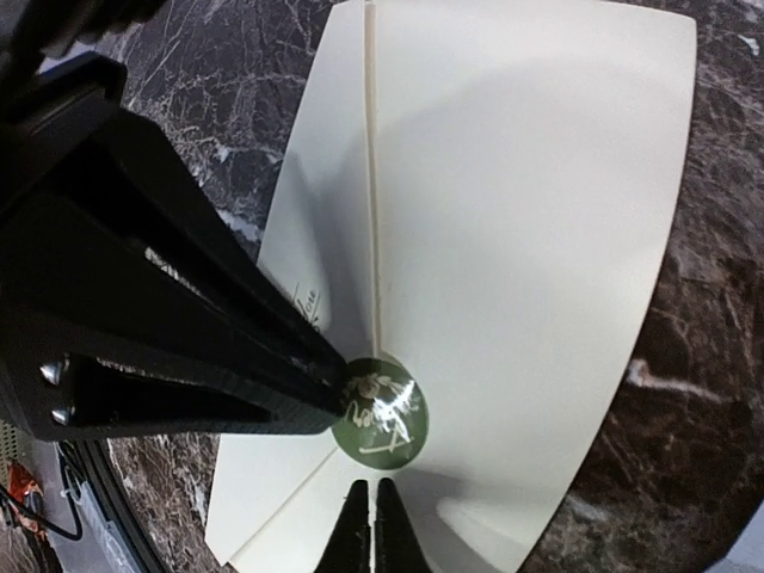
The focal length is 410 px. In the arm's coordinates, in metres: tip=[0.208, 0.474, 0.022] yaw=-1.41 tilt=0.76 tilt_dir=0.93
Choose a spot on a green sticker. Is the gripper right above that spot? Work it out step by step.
Green sticker: at (380, 432)
Spot straight below the gripper: (390, 483)
Error right in the image ≈ 0.000 m
Error up in the image ≈ 0.016 m
Image right, in the arm's axes = (cos(yaw), sin(yaw)) = (cos(-1.41), sin(-1.41)) = (0.160, -0.987)
Image up, in the arm's axes = (-sin(yaw), cos(yaw)) = (0.987, 0.160)
Move = error right · image right + error up · image up = 0.000 · (0.160, -0.987) + 0.016 · (0.987, 0.160) = (0.016, 0.003) m
New position = tip + move = (0.208, 0.474) + (0.016, 0.003) = (0.224, 0.477) m
Length of the move = √(0.016² + 0.003²) = 0.016 m
Lined up (within 0.02 m)? 0.016 < 0.02, so yes
